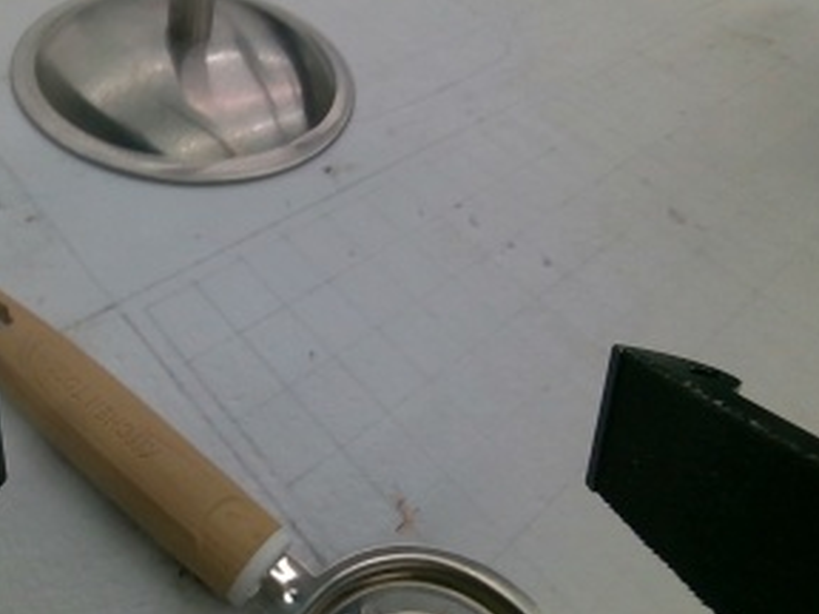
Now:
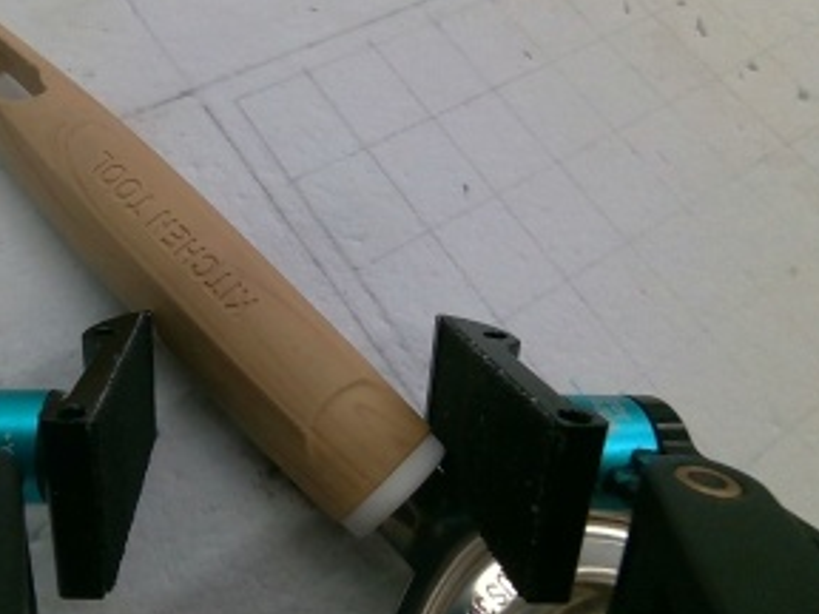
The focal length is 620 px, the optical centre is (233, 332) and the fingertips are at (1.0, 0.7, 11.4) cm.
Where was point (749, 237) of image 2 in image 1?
[515, 367]
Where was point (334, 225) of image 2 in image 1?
[218, 391]
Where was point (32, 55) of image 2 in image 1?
[3, 297]
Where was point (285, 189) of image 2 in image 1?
[183, 368]
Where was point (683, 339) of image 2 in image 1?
[472, 446]
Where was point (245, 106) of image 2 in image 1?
[152, 312]
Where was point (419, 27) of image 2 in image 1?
[274, 241]
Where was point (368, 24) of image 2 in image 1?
[237, 243]
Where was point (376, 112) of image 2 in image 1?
[245, 306]
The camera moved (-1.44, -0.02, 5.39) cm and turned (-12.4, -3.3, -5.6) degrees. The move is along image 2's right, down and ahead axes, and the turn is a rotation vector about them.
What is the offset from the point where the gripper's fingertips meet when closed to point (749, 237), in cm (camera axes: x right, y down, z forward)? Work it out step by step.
Same point in image 1: (515, 367)
Lens distortion: small
With the camera's turn undone = (515, 367) rotated by (12.4, 3.3, 5.6) degrees = (563, 262)
Disparity in x = 563 - 749 = -186 px
Pixels from centre = 563 - 233 = 330 px
Depth = (focal length * move right - pixels from centre * move ahead) / disparity = (620 * (-1.44) - 330 * 5.39) / (-186) = (-892.8 - 1778.7) / (-186) = -2671.5 / (-186) = 14.4 cm
Right of the camera = (x - centre x) * depth / focal length = (749 - 233) * 14.4 / 620 = 12.0 cm
Down from the camera = (y - centre y) * depth / focal length = (237 - 332) * 14.4 / 620 = -2.2 cm
Offset = (right, down, depth) - fingertips = (12.0, -2.2, 14.4) - (1.0, 0.7, 11.4) = (11.0, -2.9, 3.0) cm
Between the fingers? no
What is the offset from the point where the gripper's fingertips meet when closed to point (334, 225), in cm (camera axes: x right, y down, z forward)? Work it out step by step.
Same point in image 1: (218, 391)
Lens distortion: small
With the camera's turn undone = (218, 391) rotated by (12.4, 3.3, 5.6) degrees = (255, 256)
Disparity in x = 255 - 334 = -79 px
Pixels from centre = 255 - 233 = 22 px
Depth = (focal length * move right - pixels from centre * move ahead) / disparity = (620 * (-1.44) - 22 * 5.39) / (-79) = (-892.8 - 118.58) / (-79) = -1011.38 / (-79) = 12.8 cm
Right of the camera = (x - centre x) * depth / focal length = (334 - 233) * 12.8 / 620 = 2.1 cm
Down from the camera = (y - centre y) * depth / focal length = (225 - 332) * 12.8 / 620 = -2.2 cm
Offset = (right, down, depth) - fingertips = (2.1, -2.2, 12.8) - (1.0, 0.7, 11.4) = (1.1, -2.9, 1.4) cm
Between the fingers? no
